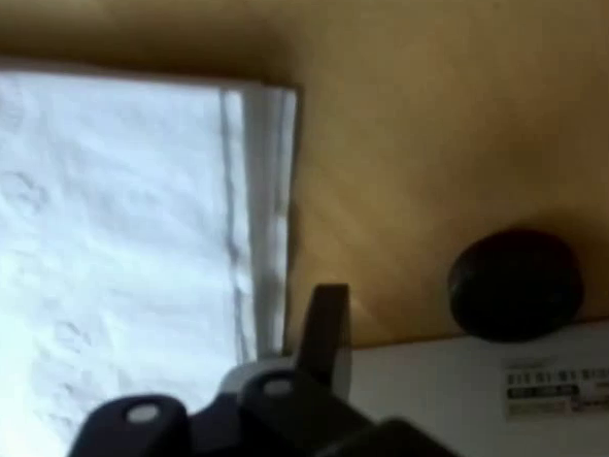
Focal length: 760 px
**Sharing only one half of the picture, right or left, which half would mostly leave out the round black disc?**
left

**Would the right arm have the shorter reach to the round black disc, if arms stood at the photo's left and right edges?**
yes

